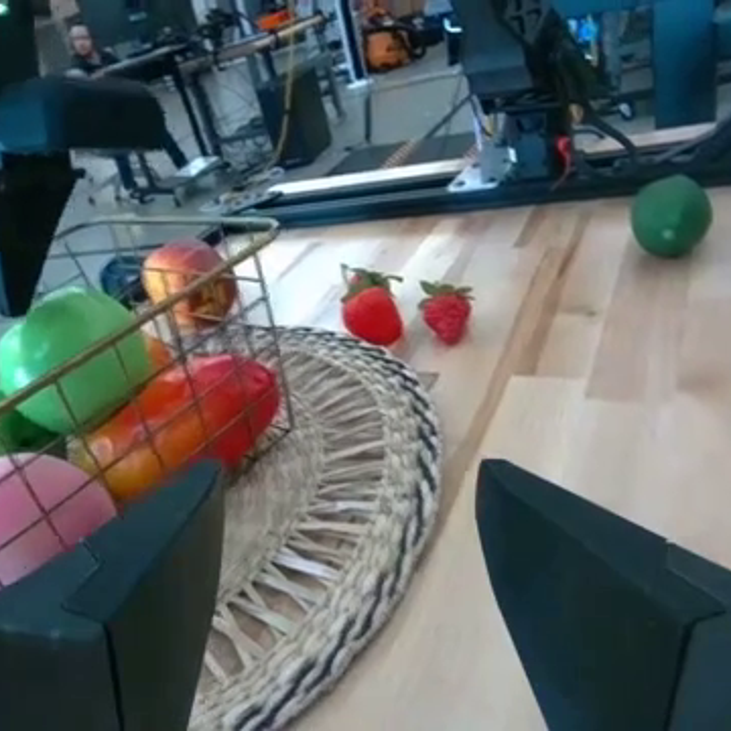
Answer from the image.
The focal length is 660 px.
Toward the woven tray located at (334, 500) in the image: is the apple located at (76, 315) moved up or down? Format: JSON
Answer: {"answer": "down"}
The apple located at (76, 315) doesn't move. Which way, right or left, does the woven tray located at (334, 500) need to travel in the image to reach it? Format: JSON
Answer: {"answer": "left"}
